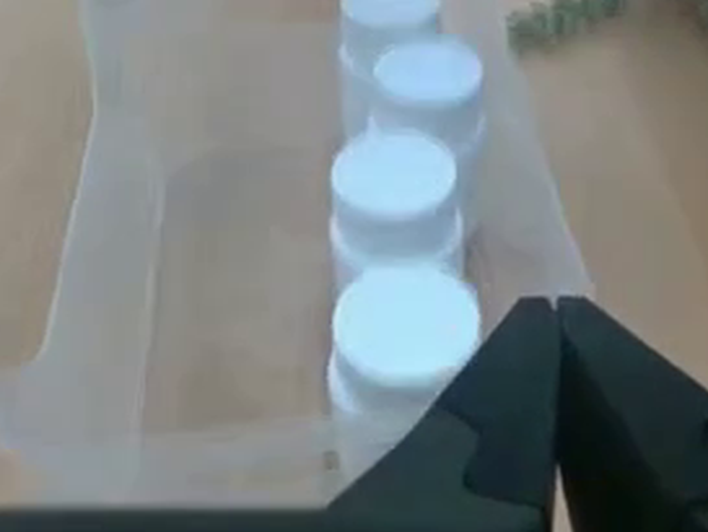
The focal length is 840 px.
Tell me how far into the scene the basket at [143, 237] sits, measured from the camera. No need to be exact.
33 cm

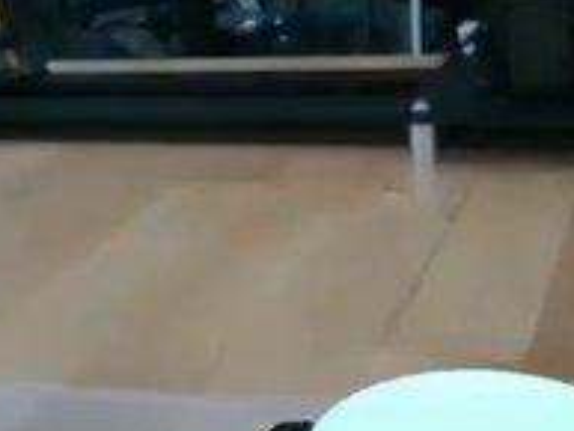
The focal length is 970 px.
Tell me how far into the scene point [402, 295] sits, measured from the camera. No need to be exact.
34 cm

